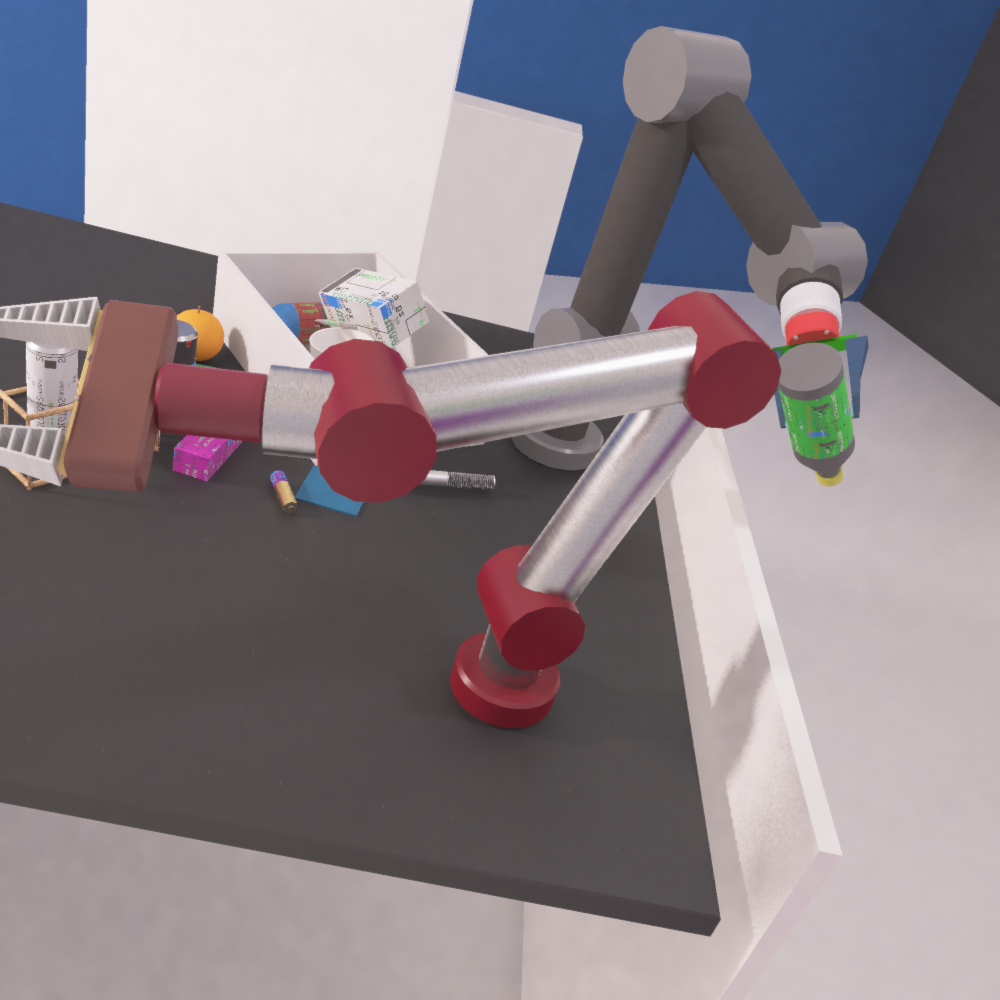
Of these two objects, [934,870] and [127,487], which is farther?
[934,870]

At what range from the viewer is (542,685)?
1002mm

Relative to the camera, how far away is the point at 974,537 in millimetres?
3447

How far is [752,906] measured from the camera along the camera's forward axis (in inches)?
35.31

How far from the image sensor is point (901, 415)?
4.17 metres

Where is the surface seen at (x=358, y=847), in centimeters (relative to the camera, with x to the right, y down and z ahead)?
(-11.8, 29.0, 84.1)

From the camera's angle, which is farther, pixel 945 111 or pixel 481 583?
pixel 945 111

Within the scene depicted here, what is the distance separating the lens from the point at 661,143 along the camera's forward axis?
1178 millimetres

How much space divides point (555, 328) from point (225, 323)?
494 millimetres

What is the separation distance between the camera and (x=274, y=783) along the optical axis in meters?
0.87

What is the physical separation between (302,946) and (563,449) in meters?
0.96

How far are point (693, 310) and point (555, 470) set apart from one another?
597 mm

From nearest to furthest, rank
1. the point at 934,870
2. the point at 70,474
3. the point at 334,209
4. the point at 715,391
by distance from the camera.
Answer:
the point at 70,474, the point at 715,391, the point at 934,870, the point at 334,209

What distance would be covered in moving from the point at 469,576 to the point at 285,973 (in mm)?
882

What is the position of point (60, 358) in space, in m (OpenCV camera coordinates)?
(-0.486, -0.156, 1.111)

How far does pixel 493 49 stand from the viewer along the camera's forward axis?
3827mm

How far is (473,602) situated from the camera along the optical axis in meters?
1.14
